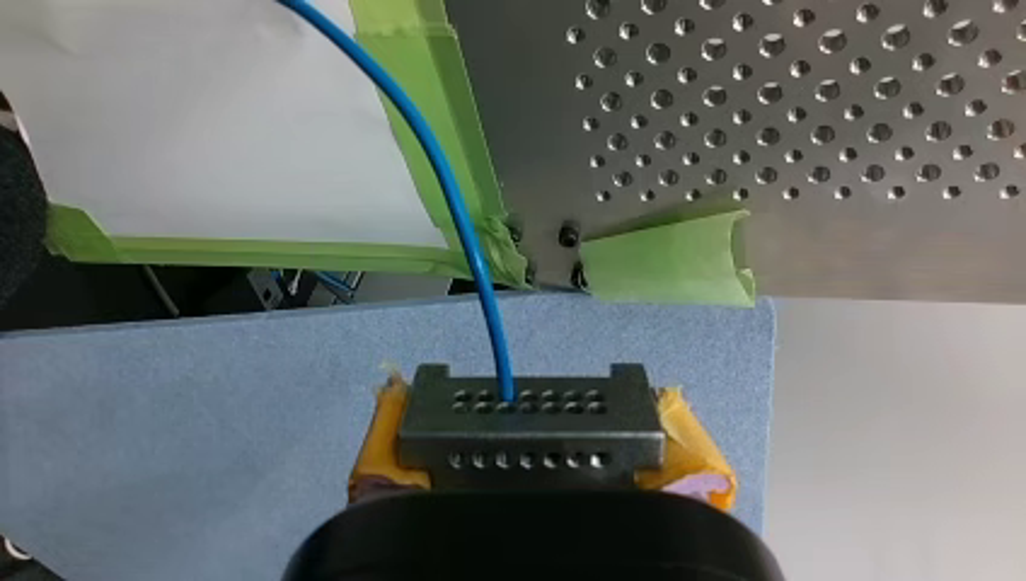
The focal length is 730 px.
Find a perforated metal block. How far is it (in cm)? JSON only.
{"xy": [567, 439], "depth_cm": 10.9}
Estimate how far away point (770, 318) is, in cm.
39.6
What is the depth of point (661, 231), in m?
0.34
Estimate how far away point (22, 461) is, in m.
0.55
